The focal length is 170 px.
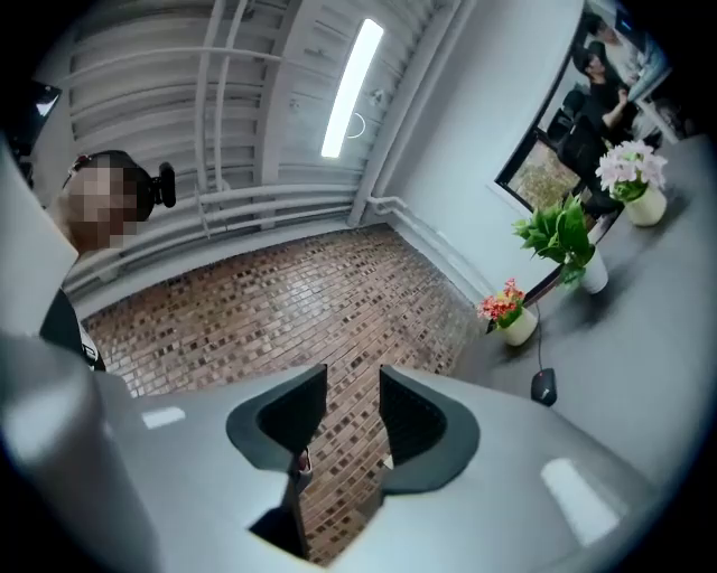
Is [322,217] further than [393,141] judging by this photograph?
Yes

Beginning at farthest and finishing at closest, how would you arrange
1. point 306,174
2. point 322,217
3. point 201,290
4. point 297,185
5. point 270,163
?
point 322,217 → point 306,174 → point 297,185 → point 270,163 → point 201,290

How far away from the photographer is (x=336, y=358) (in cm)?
115.8

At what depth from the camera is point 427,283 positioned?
2112mm

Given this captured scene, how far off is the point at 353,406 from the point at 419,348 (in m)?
0.789

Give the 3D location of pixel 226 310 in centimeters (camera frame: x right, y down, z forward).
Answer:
(-96.6, 20.2, 107.2)

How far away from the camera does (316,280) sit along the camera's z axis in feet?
5.066

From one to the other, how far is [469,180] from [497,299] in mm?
2083

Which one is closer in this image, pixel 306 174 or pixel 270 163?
pixel 270 163

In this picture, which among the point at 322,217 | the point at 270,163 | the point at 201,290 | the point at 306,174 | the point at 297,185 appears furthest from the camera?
the point at 322,217

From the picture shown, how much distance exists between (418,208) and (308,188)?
1.581 m

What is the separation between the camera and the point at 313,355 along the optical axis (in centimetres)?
111.6

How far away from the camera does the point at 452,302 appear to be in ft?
6.730

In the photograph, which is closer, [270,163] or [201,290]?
[201,290]

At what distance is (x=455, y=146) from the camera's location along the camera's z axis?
5.375 ft

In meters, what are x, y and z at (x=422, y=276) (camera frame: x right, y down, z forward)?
(0.879, -0.086, 2.174)

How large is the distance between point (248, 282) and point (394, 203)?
218.4cm

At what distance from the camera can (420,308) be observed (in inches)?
69.99

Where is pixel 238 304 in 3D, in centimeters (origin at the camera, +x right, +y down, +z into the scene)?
(-90.4, 16.4, 113.2)

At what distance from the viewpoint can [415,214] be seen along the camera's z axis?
2.209 metres

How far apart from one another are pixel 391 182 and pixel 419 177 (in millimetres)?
482

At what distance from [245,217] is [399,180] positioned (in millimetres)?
2195

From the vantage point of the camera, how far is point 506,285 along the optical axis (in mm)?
461
